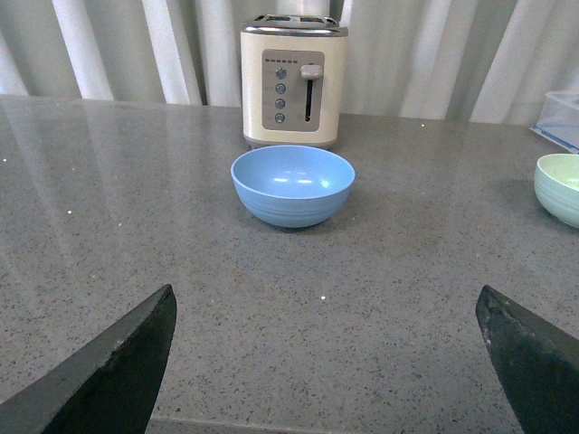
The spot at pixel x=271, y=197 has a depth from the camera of 14 in.
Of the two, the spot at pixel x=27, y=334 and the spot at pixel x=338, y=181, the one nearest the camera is the spot at pixel x=27, y=334.
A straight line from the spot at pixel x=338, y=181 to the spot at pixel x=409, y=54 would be 18 in long.
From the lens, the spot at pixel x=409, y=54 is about 28 in away.
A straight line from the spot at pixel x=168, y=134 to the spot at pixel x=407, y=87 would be 19 in long.
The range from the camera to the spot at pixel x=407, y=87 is 29 in.
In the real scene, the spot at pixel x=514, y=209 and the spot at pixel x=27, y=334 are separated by 21 in, point to point.
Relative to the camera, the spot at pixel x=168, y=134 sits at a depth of 25 in.
